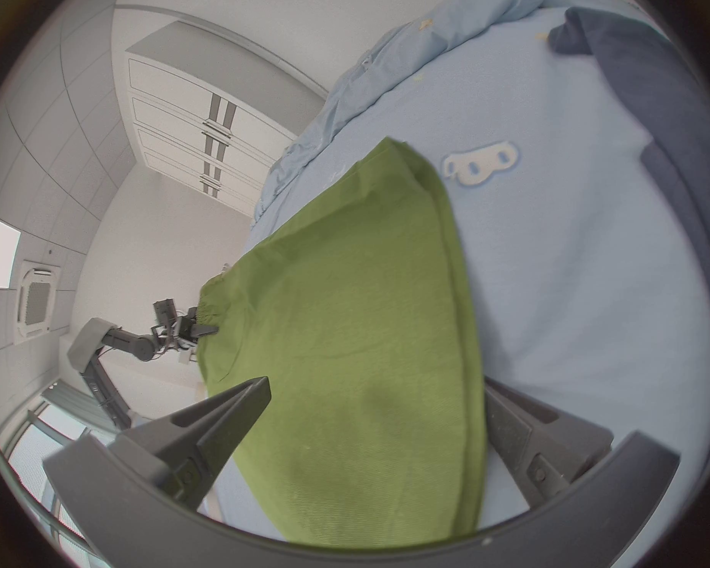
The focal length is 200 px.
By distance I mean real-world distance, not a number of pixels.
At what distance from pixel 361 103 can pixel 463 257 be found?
0.45 meters

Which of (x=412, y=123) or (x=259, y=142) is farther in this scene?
(x=259, y=142)

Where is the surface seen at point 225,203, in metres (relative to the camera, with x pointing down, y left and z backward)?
(-0.983, 1.586, -2.056)

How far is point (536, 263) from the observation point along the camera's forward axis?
6.3cm

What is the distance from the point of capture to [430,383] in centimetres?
7.8

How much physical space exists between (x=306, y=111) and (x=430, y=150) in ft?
4.85

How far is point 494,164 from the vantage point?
0.09m

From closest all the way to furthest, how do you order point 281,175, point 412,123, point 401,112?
point 412,123 < point 401,112 < point 281,175

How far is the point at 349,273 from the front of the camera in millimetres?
145

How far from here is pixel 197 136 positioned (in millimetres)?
1061

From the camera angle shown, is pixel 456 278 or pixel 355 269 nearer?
pixel 456 278

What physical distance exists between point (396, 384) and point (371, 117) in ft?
1.31

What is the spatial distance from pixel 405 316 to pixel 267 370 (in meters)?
0.15

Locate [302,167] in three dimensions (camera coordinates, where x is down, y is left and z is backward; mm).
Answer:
(-374, 168, -568)

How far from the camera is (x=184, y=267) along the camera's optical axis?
8.072 feet

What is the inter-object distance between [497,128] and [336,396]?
7.97 inches

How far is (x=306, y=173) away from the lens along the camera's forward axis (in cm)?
48.1

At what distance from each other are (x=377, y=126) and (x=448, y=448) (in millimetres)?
348

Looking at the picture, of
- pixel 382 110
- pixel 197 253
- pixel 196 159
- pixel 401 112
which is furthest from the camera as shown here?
pixel 197 253

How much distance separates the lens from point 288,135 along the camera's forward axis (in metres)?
1.04

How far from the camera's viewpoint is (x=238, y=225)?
2.45 metres

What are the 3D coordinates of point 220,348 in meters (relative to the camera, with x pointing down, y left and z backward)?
(0.109, 0.227, -0.286)

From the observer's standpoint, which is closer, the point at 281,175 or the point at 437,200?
the point at 437,200
